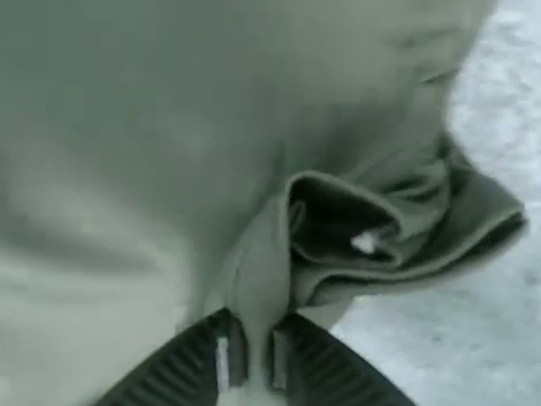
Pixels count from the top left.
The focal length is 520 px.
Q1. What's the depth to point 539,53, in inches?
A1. It's about 4.9 in away.

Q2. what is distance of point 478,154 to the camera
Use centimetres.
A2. About 13.3 cm from the camera.

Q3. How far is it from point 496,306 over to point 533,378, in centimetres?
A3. About 3.8 cm apart.

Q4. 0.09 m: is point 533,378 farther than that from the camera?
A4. Yes

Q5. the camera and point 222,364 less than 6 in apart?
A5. Yes

